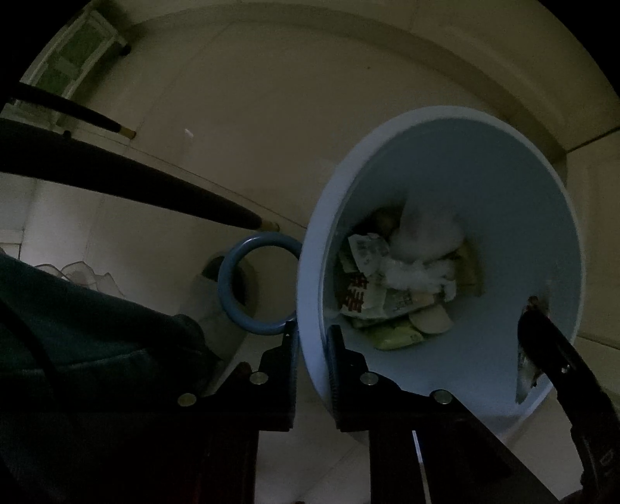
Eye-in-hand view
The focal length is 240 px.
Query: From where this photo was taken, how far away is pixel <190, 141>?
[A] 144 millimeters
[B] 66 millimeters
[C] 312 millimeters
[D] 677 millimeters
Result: [C]
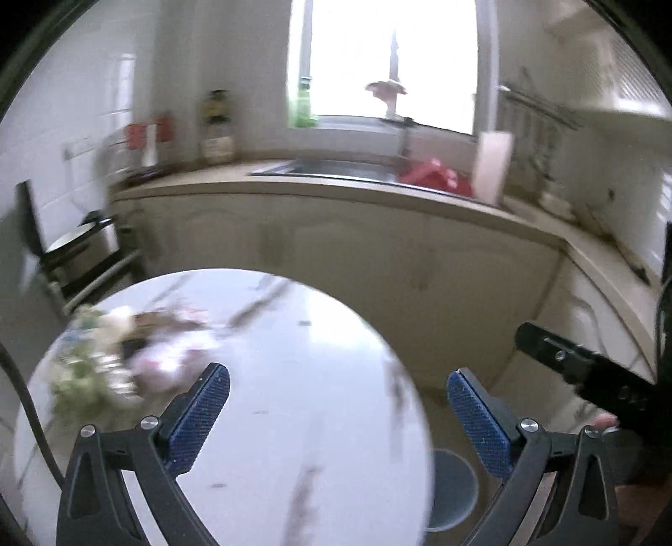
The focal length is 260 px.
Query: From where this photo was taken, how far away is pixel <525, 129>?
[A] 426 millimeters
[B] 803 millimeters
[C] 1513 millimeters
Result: [B]
